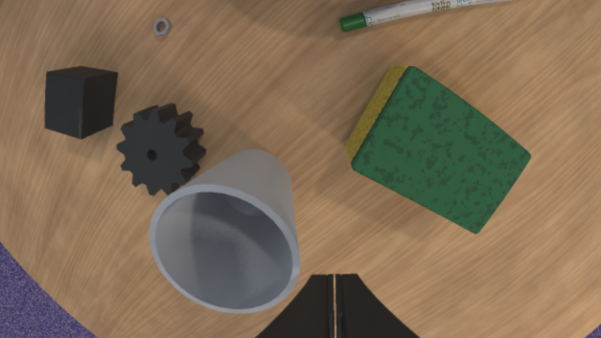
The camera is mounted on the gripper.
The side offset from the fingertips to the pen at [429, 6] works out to 51 mm right.
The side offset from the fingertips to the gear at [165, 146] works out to 92 mm left.
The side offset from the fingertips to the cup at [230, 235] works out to 59 mm left.
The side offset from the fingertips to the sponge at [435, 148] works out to 48 mm right.
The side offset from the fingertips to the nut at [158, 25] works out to 101 mm left.
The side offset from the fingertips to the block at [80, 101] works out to 139 mm left.
